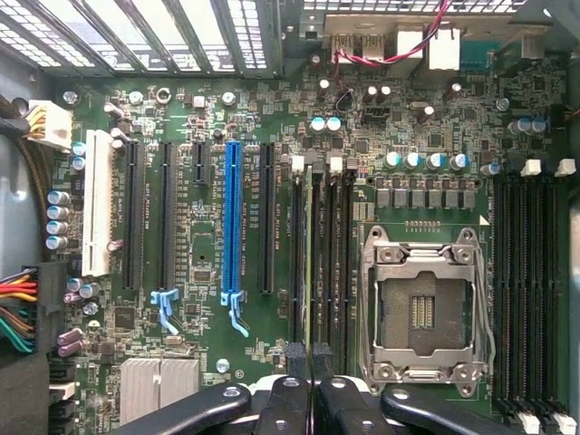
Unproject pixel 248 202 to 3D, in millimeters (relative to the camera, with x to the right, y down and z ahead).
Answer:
(-25, -12, 221)

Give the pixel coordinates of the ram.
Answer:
(309, 263)

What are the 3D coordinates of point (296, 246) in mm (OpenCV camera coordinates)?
(5, 15, 218)

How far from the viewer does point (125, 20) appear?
165 mm

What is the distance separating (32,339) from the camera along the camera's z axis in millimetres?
197

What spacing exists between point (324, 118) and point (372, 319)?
127 millimetres

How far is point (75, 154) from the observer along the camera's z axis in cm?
21.8

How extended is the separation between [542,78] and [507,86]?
0.91 inches

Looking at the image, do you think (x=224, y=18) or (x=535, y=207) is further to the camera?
(x=535, y=207)

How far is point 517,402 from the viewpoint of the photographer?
0.684 ft

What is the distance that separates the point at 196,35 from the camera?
0.582 feet

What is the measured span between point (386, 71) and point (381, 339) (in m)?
0.16

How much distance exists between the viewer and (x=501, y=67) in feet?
0.72

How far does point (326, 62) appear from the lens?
0.22 metres

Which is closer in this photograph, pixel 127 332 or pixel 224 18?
pixel 224 18

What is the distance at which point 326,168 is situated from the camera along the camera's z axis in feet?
0.72

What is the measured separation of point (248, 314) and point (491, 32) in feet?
0.71

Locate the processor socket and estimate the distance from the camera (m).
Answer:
[421,309], 0.217 m
